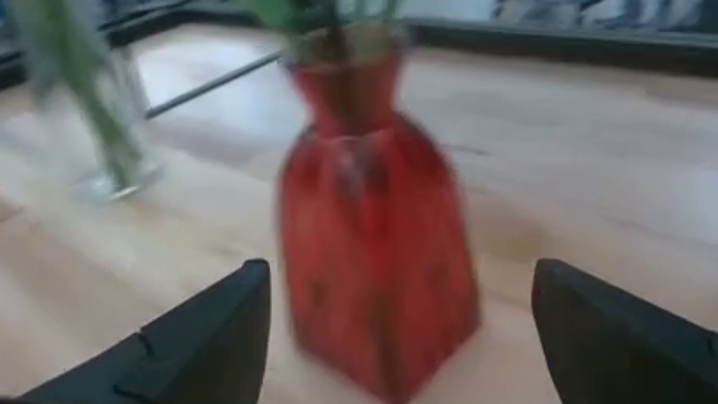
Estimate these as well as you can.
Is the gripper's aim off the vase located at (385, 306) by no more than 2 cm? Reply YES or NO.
NO.
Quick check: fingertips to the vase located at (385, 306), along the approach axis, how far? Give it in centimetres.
4.9 cm.
